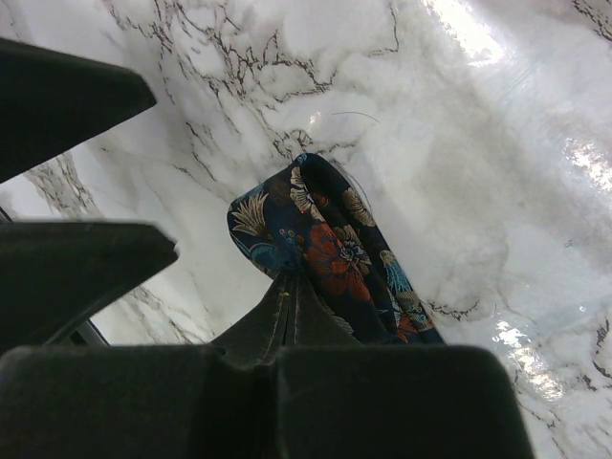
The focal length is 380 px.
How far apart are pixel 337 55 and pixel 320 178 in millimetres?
45

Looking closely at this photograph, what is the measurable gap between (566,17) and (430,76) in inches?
1.56

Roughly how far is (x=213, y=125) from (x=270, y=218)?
2.54 inches

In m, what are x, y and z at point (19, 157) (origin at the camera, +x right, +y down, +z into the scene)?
(-0.101, -0.026, 0.130)

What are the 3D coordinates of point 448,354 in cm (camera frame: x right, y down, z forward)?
(1.3, 1.1, 3.4)

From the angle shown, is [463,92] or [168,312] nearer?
[463,92]

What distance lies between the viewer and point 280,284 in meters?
0.129

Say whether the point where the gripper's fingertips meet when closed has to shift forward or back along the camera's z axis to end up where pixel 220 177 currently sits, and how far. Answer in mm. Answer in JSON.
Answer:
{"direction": "forward", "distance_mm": 25}

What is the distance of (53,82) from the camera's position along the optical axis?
0.116 metres

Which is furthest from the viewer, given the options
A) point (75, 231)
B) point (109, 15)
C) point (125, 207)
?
point (125, 207)

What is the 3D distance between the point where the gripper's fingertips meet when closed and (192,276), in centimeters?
7.7

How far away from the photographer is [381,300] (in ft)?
0.453

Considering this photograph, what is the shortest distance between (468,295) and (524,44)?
88 millimetres

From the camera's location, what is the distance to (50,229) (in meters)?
0.076

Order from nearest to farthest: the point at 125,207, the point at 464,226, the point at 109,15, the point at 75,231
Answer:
the point at 75,231 → the point at 464,226 → the point at 109,15 → the point at 125,207

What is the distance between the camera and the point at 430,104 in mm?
129

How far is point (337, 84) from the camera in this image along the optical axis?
0.140m

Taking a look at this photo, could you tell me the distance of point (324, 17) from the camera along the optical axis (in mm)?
135

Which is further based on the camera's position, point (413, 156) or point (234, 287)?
point (234, 287)

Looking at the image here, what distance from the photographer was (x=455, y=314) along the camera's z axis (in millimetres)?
148

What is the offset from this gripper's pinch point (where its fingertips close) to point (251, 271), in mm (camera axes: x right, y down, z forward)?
(-21, 0, 34)

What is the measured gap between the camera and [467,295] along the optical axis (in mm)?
144

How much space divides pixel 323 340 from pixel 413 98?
92 mm

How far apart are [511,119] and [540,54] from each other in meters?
0.020

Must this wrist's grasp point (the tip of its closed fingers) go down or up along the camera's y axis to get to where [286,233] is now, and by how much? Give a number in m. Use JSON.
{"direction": "up", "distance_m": 0.019}

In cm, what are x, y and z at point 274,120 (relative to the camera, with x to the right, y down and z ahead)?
(-1.4, -4.6, 15.5)
